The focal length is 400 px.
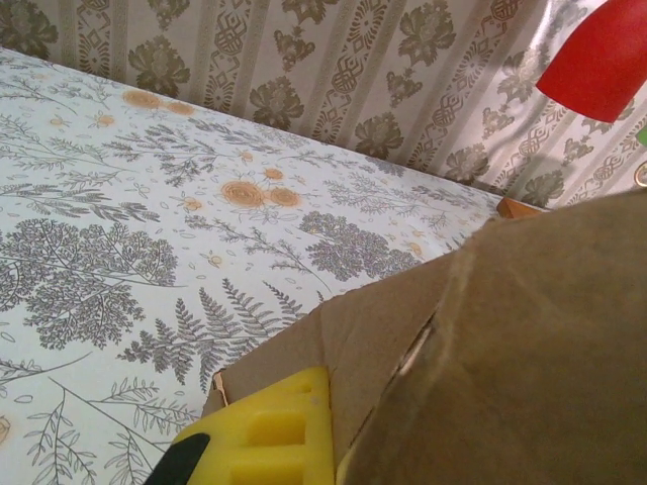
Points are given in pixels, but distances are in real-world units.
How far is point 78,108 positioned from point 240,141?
6.24 inches

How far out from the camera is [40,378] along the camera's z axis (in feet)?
0.653

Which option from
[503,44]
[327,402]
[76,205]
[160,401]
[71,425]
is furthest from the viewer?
[503,44]

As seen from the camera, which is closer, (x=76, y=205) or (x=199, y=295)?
(x=199, y=295)

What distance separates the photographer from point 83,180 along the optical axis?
31.2cm

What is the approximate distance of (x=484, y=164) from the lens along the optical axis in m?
0.568

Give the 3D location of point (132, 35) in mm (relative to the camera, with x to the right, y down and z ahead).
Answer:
(-216, -231, 434)

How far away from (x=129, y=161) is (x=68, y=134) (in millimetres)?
59

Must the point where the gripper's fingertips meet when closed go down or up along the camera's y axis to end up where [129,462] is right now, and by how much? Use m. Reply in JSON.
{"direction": "down", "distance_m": 0.071}

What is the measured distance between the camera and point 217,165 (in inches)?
15.45

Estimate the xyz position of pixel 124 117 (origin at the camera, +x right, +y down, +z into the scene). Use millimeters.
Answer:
(-206, -128, 398)

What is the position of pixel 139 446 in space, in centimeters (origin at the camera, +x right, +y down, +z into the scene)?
(-9.3, 10.0, 19.2)

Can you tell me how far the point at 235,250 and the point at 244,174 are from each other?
0.364ft

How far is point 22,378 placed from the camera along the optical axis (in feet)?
0.645

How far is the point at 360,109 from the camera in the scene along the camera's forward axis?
50.4 cm

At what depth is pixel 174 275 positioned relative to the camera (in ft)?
0.904

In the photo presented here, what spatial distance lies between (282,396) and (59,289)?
22.4 cm

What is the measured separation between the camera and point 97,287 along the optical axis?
0.248 m

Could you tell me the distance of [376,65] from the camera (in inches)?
18.49

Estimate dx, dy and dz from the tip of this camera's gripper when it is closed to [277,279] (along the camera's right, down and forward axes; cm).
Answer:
(-4.0, -0.6, 21.3)

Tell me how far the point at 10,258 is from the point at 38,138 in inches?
5.50

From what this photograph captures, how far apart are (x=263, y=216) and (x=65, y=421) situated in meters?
0.213

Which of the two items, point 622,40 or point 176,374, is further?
point 622,40

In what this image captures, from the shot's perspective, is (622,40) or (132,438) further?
(622,40)

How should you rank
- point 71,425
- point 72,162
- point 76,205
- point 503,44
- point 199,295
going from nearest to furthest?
point 71,425, point 199,295, point 76,205, point 72,162, point 503,44

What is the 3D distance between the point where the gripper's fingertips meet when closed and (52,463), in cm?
16.4

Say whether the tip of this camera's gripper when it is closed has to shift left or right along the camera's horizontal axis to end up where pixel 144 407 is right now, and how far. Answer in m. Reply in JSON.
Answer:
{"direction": "left", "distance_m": 0.098}
